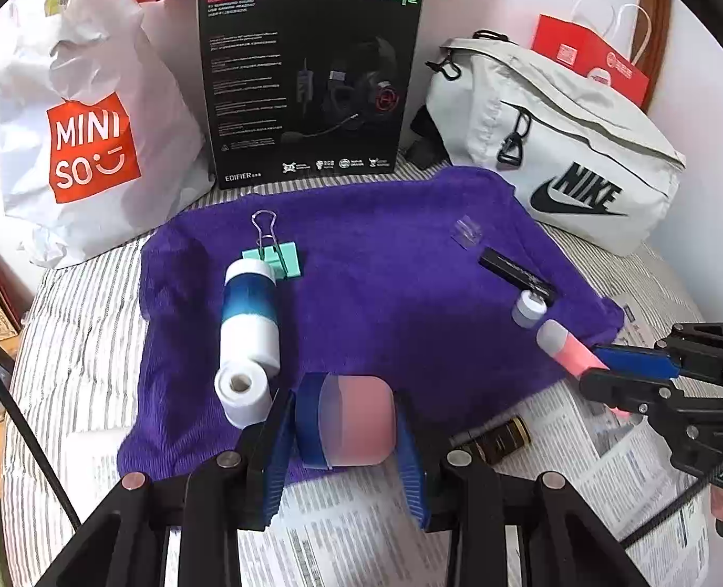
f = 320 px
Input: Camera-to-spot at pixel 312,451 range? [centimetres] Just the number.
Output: 9.9
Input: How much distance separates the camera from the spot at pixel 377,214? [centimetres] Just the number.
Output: 29.7
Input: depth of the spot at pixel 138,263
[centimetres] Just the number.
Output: 25.0
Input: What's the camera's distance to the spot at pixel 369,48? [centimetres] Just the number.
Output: 24.9
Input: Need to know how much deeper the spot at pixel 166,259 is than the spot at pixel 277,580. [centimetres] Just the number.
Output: 7.9
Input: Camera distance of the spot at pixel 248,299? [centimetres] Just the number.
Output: 18.7
